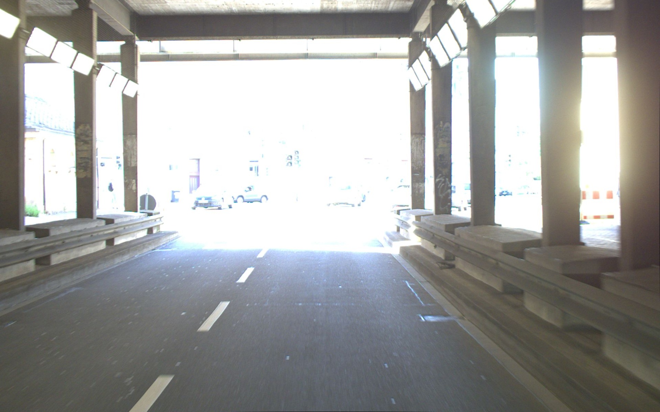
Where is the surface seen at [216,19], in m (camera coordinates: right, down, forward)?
(-3.11, -5.07, 32.92)

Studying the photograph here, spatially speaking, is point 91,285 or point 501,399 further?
point 91,285

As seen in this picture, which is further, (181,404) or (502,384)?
(502,384)

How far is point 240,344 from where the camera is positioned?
11.4 meters

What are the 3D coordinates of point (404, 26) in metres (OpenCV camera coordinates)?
(2.14, -4.85, 32.86)

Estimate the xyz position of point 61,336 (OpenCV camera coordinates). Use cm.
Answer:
(-277, 140, 1224)

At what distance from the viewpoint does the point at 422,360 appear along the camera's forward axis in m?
10.6

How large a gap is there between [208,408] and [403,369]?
7.72 ft

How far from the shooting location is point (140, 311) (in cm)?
1496

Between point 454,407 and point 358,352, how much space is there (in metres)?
2.82

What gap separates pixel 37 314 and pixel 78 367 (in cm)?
491

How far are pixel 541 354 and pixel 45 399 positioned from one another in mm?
3951

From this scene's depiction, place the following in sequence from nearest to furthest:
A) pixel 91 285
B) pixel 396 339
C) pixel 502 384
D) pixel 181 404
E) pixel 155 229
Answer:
pixel 181 404
pixel 502 384
pixel 396 339
pixel 91 285
pixel 155 229

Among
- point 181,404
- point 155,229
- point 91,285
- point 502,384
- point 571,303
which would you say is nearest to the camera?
point 181,404

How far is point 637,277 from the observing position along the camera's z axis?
958 cm

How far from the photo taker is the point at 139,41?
31785 mm

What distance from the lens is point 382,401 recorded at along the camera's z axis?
336 inches

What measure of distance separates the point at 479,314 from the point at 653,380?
18.7 feet

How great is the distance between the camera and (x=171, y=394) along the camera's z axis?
8796 mm

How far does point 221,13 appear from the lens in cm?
3233

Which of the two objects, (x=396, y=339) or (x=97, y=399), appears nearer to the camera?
(x=97, y=399)

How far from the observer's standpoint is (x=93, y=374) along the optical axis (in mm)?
9758

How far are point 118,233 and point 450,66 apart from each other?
803 cm
